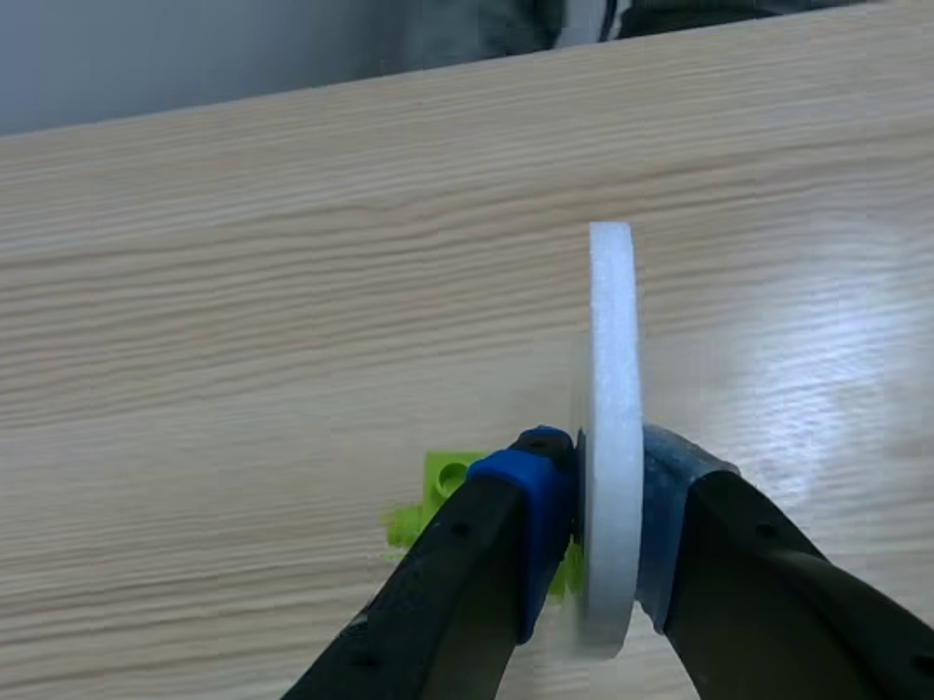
Judging from the image, the white disc at pixel (614,330) is about 3 inches long.
